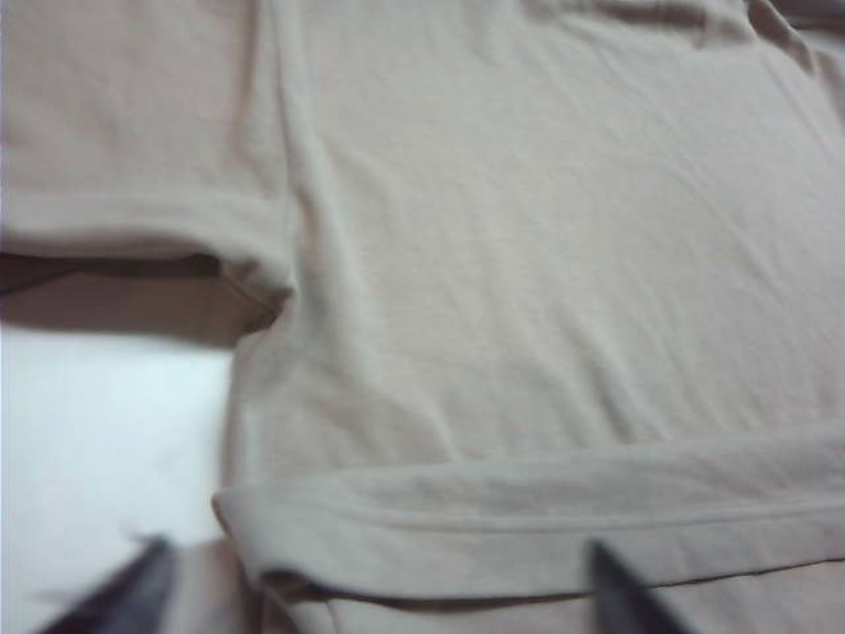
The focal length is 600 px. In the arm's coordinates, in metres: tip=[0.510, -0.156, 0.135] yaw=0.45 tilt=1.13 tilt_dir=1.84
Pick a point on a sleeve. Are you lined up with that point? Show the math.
Sleeve: at (145, 139)
Going straight down, the gripper lands at: (282, 621)
Offset right in the image ≈ -0.072 m
Offset up in the image ≈ 0.147 m
Image right, in the arm's axes = (cos(yaw), sin(yaw)) = (cos(0.45), sin(0.45)) = (0.900, 0.435)
Image up, in the arm's axes = (-sin(yaw), cos(yaw)) = (-0.435, 0.900)
Move = offset right × image right + offset up × image up = -0.072 × (0.900, 0.435) + 0.147 × (-0.435, 0.900) = (-0.129, 0.101) m
Target = tip + move = (0.510, -0.156) + (-0.129, 0.101) = (0.381, -0.055) m
Length of the move = √((-0.129)² + 0.101²) = 0.164 m
Lined up (within 0.02 m)? 0.164 ≥ 0.02, so no
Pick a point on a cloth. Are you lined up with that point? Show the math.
Cloth: at (530, 237)
Going straight down, the gripper lands at: (282, 621)
Offset right in the image ≈ 0.081 m
Offset up in the image ≈ 0.154 m
Image right, in the arm's axes = (cos(yaw), sin(yaw)) = (cos(0.45), sin(0.45)) = (0.900, 0.435)
Image up, in the arm's axes = (-sin(yaw), cos(yaw)) = (-0.435, 0.900)
Move = offset right × image right + offset up × image up = 0.081 × (0.900, 0.435) + 0.154 × (-0.435, 0.900) = (0.006, 0.174) m
Target = tip + move = (0.510, -0.156) + (0.006, 0.174) = (0.516, 0.018) m
Length of the move = √(0.006² + 0.174²) = 0.174 m
Lined up (within 0.02 m)? 0.174 ≥ 0.02, so no
